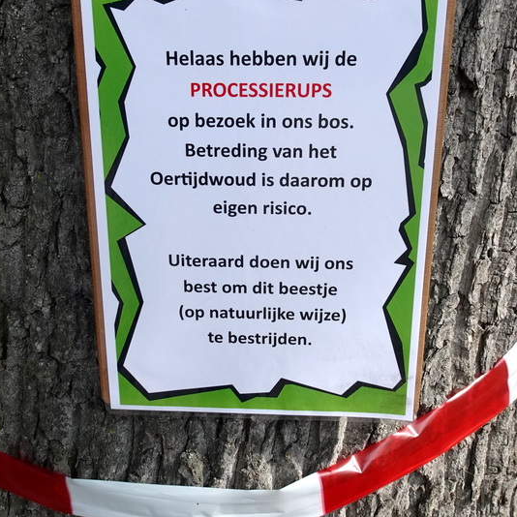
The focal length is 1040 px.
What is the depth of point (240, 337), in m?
0.715
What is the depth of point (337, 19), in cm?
64.1
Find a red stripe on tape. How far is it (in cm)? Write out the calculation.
Pixel: (415, 441)
Endpoints: (322, 501), (506, 383)
Span in pixels = √((506 − 322)² + (501 − 383)²) = 219 px
Physical span ≈ 16.1 cm
Depth = focal length × physical span / span in pixels = 1040 × 16.1 / 219 = 76.5 cm
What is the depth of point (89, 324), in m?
0.734
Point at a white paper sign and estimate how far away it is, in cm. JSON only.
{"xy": [265, 179], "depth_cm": 67.6}
